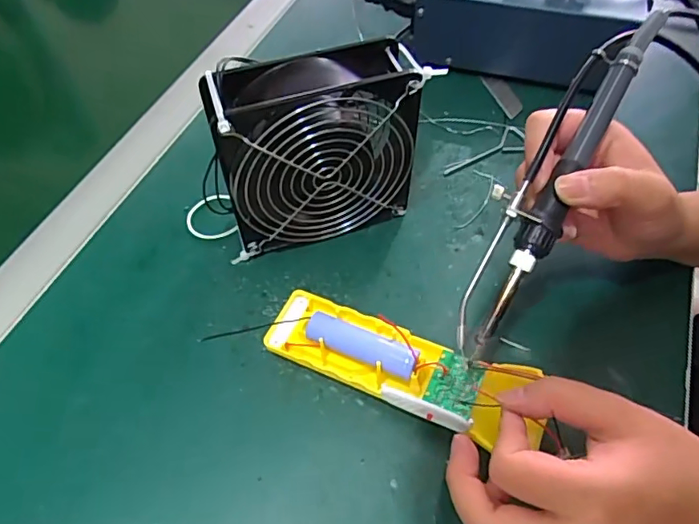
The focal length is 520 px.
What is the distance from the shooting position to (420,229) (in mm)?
376

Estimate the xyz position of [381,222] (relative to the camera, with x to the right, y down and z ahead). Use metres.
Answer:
(0.023, -0.029, 0.381)

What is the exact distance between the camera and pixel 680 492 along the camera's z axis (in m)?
0.21

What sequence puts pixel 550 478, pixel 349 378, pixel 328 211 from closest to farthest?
pixel 550 478 < pixel 349 378 < pixel 328 211

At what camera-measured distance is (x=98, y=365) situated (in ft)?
1.04

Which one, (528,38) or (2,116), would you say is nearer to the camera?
(528,38)

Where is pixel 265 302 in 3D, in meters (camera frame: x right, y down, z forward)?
(-0.055, 0.027, 0.346)

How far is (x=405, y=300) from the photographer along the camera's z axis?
0.35 meters

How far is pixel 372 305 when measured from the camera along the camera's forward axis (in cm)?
34.2

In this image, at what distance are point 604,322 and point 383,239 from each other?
0.506ft

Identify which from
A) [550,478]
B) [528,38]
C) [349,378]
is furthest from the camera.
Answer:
[528,38]

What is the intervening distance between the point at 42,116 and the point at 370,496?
1014 mm

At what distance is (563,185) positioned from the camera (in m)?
0.27

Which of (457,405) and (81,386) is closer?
(457,405)

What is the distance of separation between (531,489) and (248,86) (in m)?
0.25

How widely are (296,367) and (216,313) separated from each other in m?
0.07

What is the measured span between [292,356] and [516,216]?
15.2 centimetres

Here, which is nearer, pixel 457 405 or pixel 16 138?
pixel 457 405

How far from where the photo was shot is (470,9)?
16.59 inches

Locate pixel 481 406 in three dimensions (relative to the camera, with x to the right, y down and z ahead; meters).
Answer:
(0.069, 0.076, 0.274)

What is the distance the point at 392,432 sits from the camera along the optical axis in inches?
11.70

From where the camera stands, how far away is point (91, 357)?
0.32 metres

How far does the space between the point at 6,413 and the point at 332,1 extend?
1.568 feet
